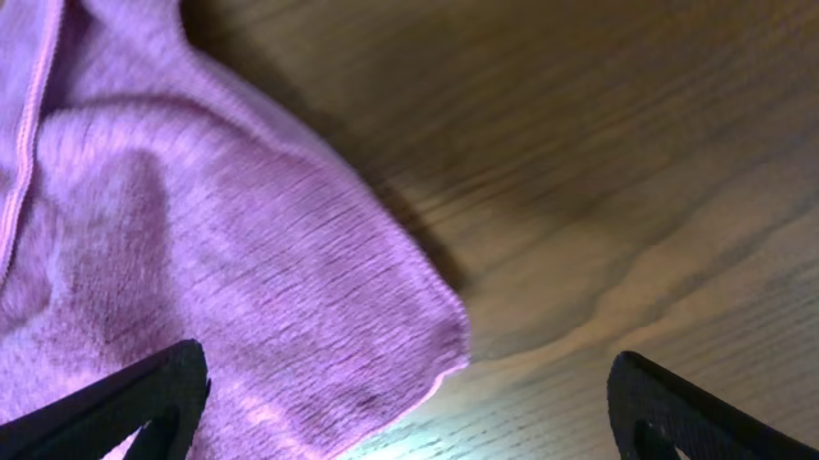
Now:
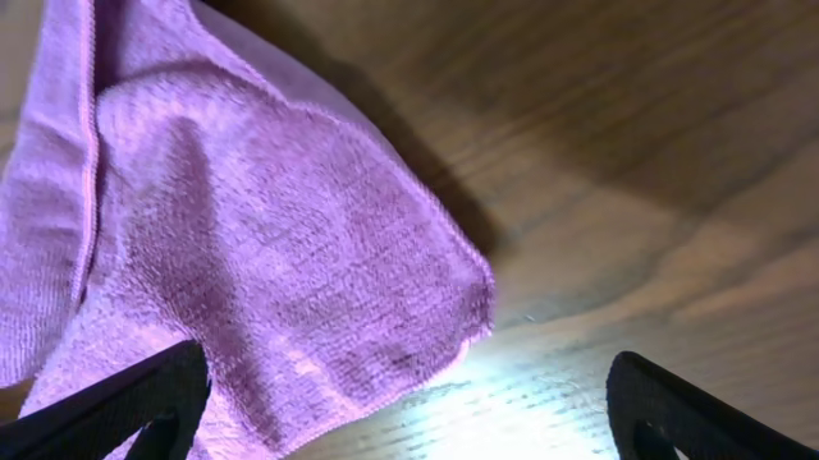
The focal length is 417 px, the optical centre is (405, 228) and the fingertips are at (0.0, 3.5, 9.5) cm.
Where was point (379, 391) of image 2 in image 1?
[342, 436]
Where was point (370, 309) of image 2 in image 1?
[336, 350]
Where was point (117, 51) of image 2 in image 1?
[70, 76]
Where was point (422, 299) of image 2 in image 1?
[390, 339]
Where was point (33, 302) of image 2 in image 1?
out of view
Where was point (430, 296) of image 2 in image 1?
[398, 335]
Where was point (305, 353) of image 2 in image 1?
[262, 399]
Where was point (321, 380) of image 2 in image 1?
[278, 428]
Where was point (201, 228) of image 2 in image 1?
[152, 265]
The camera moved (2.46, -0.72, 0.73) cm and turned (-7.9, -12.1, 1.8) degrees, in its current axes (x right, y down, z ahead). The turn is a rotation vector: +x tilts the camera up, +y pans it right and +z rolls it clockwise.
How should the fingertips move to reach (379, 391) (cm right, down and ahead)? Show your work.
Match in image 1: (342, 436)
Lens distortion: small
Corrected for the turn = (342, 436) rotated by (7.9, 12.1, -1.8) degrees = (437, 367)
Disparity in x = 437 - 379 = 58 px
Pixels from centre = 437 - 405 = 32 px
Depth = (focal length · move right - pixels from centre · move ahead) / disparity = (417 · 2.46 - 32 · 0.73) / 58 = (1025.82 - 23.36) / 58 = 1002.46 / 58 = 17.3 cm
Right of the camera = (x - centre x) · depth / focal length = (379 - 405) · 17.3 / 417 = -1.1 cm
Down from the camera = (y - centre y) · depth / focal length = (391 - 228) · 17.3 / 417 = 6.8 cm
Offset = (right, down, depth) - fingertips = (-1.1, 6.8, 17.3) - (0.0, 3.5, 9.5) = (-1.1, 3.3, 7.8) cm
Would the fingertips close on that exact spot? no
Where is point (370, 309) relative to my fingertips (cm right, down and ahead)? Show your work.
Match in image 1: (336, 350)
Lens distortion: small
Corrected for the turn = (336, 350) rotated by (7.9, 12.1, -1.8) degrees = (428, 289)
Disparity in x = 428 - 370 = 58 px
Pixels from centre = 428 - 405 = 23 px
Depth = (focal length · move right - pixels from centre · move ahead) / disparity = (417 · 2.46 - 23 · 0.73) / 58 = (1025.82 - 16.79) / 58 = 1009.03 / 58 = 17.4 cm
Right of the camera = (x - centre x) · depth / focal length = (370 - 405) · 17.4 / 417 = -1.5 cm
Down from the camera = (y - centre y) · depth / focal length = (309 - 228) · 17.4 / 417 = 3.4 cm
Offset = (right, down, depth) - fingertips = (-1.5, 3.4, 17.4) - (0.0, 3.5, 9.5) = (-1.5, -0.1, 7.9) cm
Would the fingertips close on that exact spot? no
